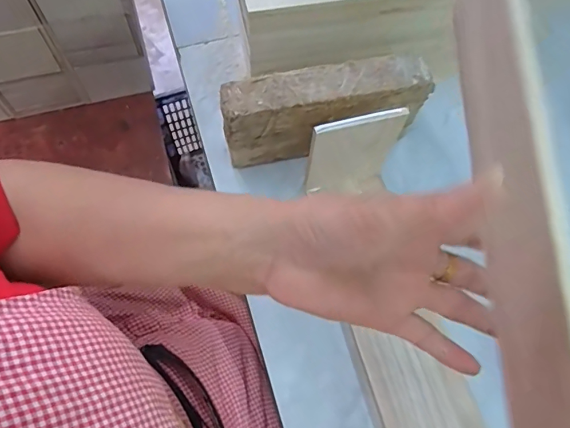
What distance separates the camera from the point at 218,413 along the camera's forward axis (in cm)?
39.1

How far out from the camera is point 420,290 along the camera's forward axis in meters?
0.268

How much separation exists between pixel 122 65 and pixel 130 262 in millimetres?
599

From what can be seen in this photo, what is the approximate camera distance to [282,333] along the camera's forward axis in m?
0.423

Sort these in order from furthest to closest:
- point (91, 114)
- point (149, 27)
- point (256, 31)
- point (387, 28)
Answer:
1. point (149, 27)
2. point (91, 114)
3. point (387, 28)
4. point (256, 31)

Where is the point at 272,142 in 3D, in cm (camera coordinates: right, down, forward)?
(-1.4, -7.5, 46.3)

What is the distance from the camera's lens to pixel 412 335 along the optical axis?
26.4 cm

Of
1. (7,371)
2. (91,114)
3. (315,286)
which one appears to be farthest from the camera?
(91,114)

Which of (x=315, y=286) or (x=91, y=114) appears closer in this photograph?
(x=315, y=286)

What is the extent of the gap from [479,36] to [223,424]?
36.3 centimetres

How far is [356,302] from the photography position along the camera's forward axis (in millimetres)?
254

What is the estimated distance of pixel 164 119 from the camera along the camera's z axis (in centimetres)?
112.2

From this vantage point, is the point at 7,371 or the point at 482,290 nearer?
the point at 7,371

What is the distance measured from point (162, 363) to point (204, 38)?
41.4 cm

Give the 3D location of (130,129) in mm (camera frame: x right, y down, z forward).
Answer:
(-274, -150, 778)

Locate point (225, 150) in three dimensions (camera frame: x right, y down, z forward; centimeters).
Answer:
(-7.0, -7.4, 51.7)

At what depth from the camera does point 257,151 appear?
0.469 metres

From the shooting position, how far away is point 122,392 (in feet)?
0.729

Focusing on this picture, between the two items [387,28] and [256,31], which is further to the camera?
[387,28]

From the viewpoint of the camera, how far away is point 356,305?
0.255 meters

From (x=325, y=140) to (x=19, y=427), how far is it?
0.998ft

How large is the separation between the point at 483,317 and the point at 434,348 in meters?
0.040

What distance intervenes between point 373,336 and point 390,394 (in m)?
0.053
